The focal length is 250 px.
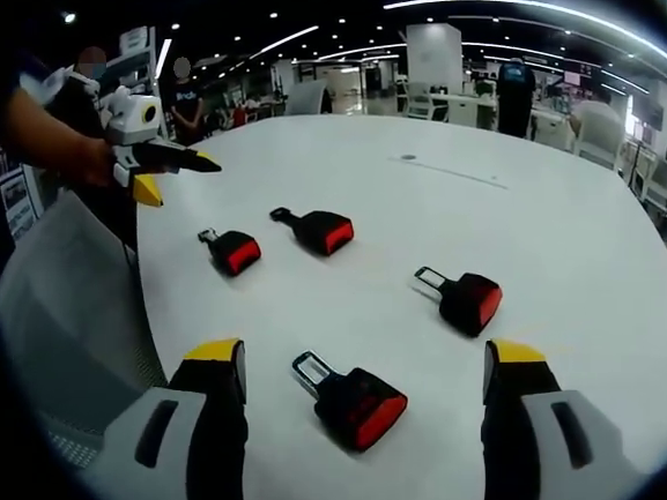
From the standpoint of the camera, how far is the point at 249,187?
523mm

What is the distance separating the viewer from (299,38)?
15.087 ft

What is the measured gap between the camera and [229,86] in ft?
17.030

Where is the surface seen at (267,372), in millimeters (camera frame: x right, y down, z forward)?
(-57, 104, 184)

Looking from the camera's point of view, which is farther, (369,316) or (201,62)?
(201,62)

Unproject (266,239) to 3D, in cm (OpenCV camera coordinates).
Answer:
(-9.7, -1.4, 34.3)

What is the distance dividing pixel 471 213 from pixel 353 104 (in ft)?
19.873

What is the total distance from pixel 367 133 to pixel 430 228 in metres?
0.648

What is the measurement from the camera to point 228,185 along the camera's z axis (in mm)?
562

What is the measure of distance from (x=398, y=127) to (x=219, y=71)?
6906mm

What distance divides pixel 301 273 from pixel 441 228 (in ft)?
0.633

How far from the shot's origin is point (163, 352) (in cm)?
20.1

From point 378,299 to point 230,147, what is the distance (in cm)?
107.6

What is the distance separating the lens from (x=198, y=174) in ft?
2.356

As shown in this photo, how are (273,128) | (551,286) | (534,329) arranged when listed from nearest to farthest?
(534,329) < (551,286) < (273,128)

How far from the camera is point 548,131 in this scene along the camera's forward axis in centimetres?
180.4

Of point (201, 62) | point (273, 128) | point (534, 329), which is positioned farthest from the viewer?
point (201, 62)

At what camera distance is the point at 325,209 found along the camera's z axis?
0.388m

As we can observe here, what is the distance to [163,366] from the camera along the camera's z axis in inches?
7.37

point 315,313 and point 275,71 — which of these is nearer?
point 315,313

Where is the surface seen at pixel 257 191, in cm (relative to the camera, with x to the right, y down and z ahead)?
(-16.6, -12.5, 49.8)

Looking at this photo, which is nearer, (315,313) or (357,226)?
(315,313)

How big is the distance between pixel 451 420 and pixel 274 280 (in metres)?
0.227
